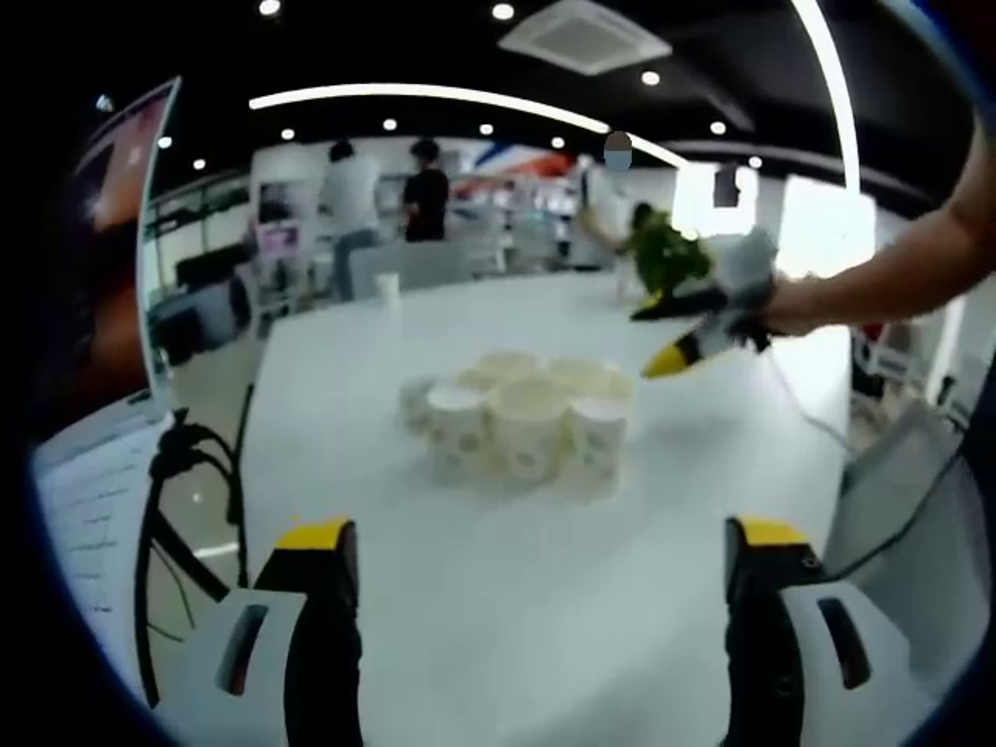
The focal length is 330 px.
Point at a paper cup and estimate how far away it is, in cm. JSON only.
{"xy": [526, 405], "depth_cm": 29.3}
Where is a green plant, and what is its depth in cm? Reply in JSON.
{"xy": [665, 257], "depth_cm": 81.7}
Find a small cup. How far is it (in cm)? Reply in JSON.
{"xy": [413, 392], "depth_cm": 38.3}
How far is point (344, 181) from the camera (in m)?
1.714
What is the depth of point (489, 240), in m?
2.924
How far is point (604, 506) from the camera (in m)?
0.289
